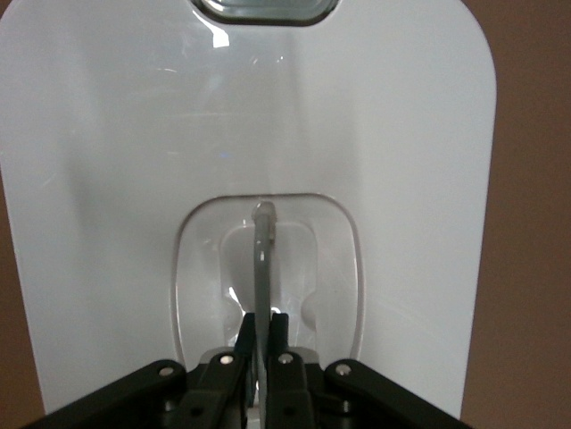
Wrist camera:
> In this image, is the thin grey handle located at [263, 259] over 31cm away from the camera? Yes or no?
no
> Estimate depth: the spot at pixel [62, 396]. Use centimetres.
21.2cm
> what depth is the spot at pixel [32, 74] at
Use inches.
7.3in
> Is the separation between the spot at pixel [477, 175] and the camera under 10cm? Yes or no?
no
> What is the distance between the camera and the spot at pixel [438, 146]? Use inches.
8.4in
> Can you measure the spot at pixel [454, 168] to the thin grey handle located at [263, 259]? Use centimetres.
13.4cm
